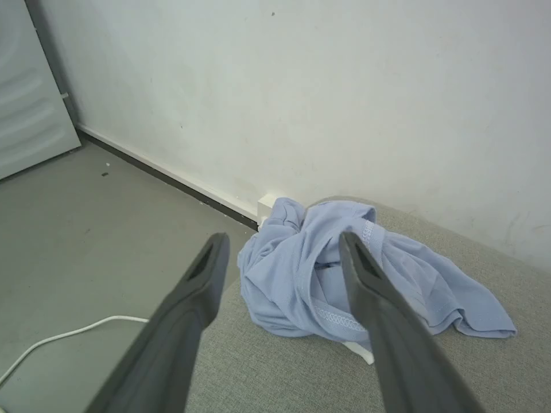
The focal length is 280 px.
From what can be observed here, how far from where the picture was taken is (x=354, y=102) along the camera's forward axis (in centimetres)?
51.5

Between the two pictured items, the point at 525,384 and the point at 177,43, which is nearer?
the point at 525,384

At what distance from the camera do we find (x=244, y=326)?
0.995 feet

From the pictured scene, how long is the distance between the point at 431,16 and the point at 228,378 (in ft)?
1.709

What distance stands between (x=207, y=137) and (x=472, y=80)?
0.656m

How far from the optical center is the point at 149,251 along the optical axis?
0.846 meters

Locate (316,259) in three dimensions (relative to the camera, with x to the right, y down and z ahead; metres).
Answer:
(0.038, 0.049, 0.262)

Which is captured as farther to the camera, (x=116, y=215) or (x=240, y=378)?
(x=116, y=215)

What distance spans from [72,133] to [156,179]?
1.381 ft

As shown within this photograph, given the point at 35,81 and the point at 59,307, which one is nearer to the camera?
the point at 59,307

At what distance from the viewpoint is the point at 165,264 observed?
81.0cm

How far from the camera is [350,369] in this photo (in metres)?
0.257

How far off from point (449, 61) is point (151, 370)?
0.504 meters

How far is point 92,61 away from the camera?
3.202 feet

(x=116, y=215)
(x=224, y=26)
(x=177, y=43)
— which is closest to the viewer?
(x=224, y=26)

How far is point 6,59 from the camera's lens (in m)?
0.905

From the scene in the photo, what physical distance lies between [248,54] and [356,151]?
1.007 ft

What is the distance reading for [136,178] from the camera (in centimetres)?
111.6

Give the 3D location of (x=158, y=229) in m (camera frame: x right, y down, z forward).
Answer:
(-0.368, 0.071, 0.913)

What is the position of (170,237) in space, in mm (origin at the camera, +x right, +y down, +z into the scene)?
(-322, 94, 890)

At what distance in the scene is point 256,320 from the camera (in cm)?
28.9

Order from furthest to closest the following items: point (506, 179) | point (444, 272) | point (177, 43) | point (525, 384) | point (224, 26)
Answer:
point (177, 43), point (224, 26), point (506, 179), point (444, 272), point (525, 384)

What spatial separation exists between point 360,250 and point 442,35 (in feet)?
1.467
